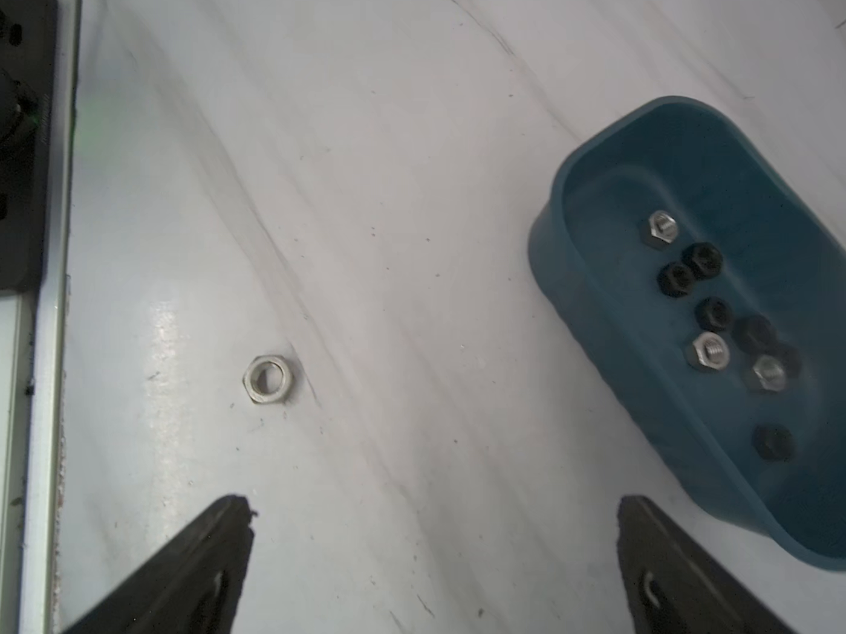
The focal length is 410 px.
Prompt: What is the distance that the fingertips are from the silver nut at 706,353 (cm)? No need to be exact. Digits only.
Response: 26

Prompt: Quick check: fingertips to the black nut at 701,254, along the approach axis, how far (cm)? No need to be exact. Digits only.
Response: 22

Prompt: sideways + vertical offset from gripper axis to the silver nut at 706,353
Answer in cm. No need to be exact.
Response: right: 19 and down: 8

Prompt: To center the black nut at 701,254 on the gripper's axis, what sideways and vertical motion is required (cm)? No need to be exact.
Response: right: 20 and down: 3

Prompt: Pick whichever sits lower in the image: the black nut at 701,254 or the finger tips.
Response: the finger tips

